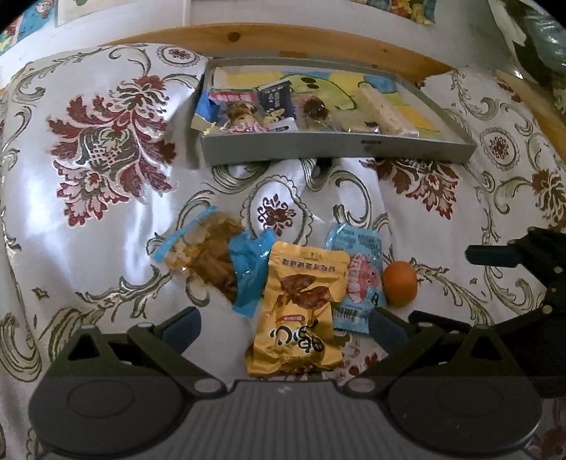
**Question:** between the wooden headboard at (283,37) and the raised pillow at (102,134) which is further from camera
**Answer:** It's the wooden headboard.

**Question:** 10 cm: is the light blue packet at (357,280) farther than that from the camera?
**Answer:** yes

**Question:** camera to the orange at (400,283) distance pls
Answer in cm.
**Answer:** Somewhere near 20 cm.

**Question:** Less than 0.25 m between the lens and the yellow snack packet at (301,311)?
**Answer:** yes

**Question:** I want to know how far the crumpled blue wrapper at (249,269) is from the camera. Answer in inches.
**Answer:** Depth: 7 in.

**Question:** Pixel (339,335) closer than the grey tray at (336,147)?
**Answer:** yes

